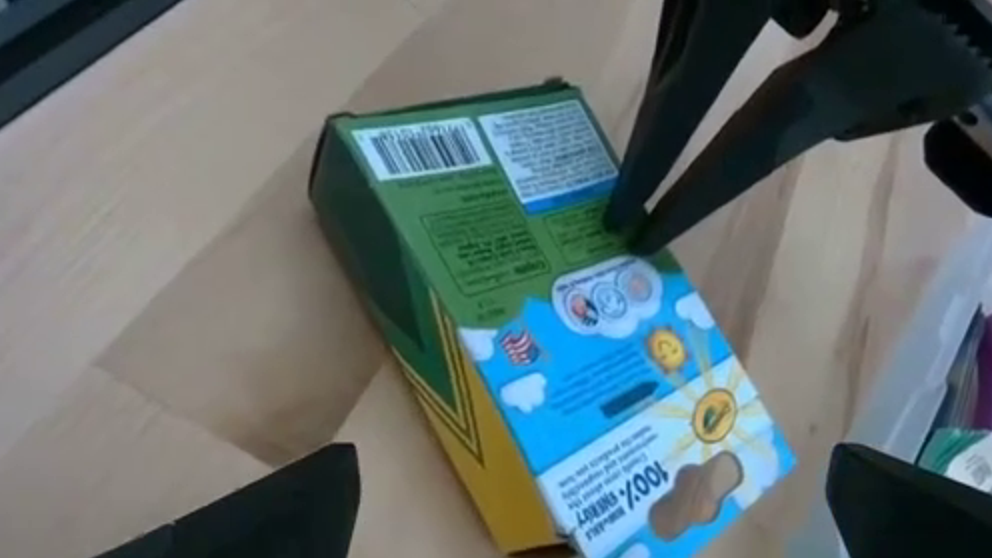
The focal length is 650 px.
What's the forward offset of the box seen at <615, 445> from the fingertips along the tool axis?

Around 2.7 centimetres

How far must the arm move sideways so the gripper is aligned with the box seen at <615, 445>?

0.7 centimetres to the right

